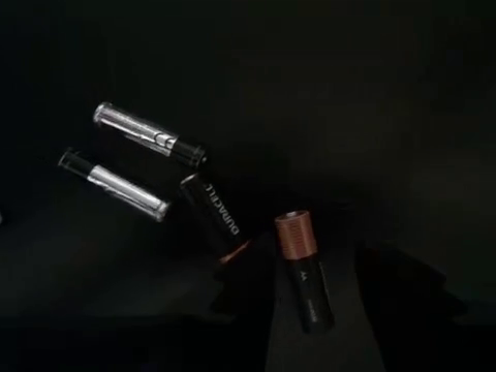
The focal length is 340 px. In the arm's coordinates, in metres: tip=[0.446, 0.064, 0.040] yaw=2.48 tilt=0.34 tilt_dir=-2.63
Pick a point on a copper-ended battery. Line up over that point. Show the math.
Copper-ended battery: pixel (293, 226)
Going straight down, the gripper lands at: (306, 239)
Gap right in the picture ≈ -0.005 m
Gap up in the picture ≈ 0.005 m
Picture right, in the arm's axes = (cos(yaw), sin(yaw)) = (cos(2.48), sin(2.48)) = (-0.789, 0.614)
Picture up, in the arm's axes = (-sin(yaw), cos(yaw)) = (-0.614, -0.789)
Move = gap right × picture right + gap up × picture up = -0.005 × (-0.789, 0.614) + 0.005 × (-0.614, -0.789) = (0.001, -0.007) m
Target = tip + move = (0.446, 0.064) + (0.001, -0.007) = (0.447, 0.057) m
Distance to move = √(0.001² + (-0.007)²) = 0.007 m
Already lined up (within 0.02 m)? 0.007 < 0.02, so yes
